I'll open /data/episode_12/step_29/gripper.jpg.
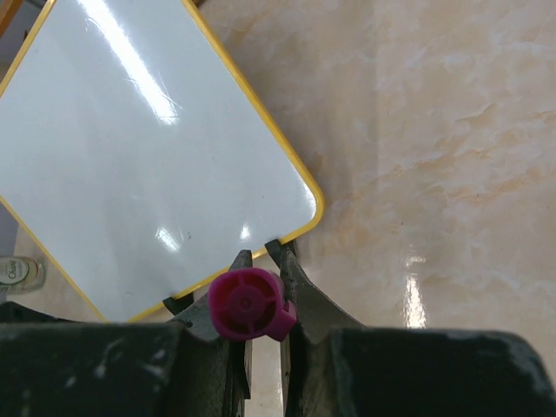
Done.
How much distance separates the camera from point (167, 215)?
12.8 inches
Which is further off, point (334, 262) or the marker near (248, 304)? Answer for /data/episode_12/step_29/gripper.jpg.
Point (334, 262)
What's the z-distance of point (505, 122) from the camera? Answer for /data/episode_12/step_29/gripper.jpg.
9.7 inches
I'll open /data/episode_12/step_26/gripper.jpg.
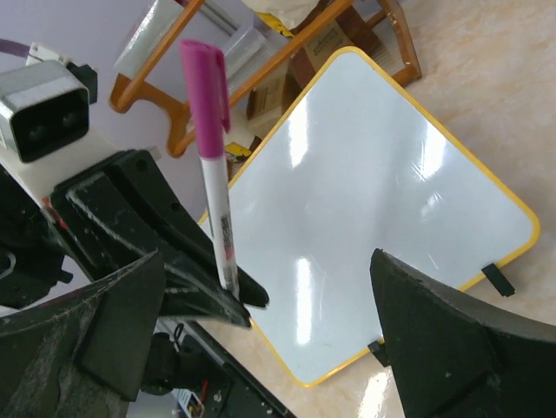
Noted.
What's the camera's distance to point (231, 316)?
7.6 inches
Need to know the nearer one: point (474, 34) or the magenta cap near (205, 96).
The magenta cap near (205, 96)
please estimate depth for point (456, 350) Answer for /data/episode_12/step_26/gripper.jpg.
3.2 inches
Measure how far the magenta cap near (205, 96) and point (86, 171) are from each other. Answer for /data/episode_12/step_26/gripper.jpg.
4.9 inches
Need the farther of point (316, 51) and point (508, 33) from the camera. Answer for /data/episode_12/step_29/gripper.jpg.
Point (316, 51)
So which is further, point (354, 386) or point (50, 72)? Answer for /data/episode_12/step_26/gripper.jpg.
Point (354, 386)
